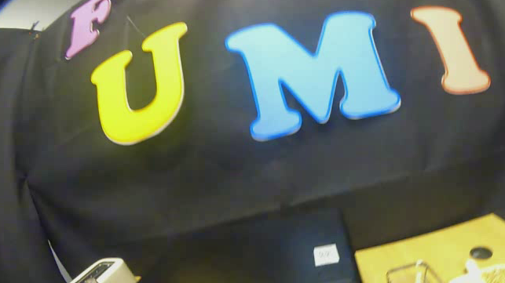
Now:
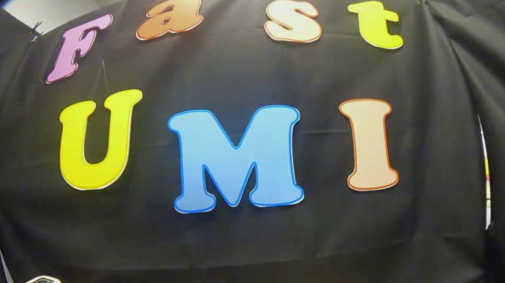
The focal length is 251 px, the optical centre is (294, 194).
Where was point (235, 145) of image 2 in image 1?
[312, 54]
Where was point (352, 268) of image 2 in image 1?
[465, 182]
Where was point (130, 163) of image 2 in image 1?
[187, 97]
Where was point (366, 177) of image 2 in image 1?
[459, 79]
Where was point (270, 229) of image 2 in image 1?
[368, 145]
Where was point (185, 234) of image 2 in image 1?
[268, 167]
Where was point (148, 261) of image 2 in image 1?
[229, 208]
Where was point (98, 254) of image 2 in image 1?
[165, 214]
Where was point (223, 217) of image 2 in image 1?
[312, 138]
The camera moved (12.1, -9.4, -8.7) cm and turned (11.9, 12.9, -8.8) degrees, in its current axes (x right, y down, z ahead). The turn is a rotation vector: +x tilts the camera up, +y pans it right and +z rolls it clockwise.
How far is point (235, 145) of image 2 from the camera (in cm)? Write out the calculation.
In image 1: (312, 54)
Lens distortion: too large to triangulate
Depth by eye ≈ 61.0 cm
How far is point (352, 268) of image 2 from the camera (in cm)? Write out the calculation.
In image 1: (465, 182)
Lens distortion: too large to triangulate
Depth by eye ≈ 68.1 cm
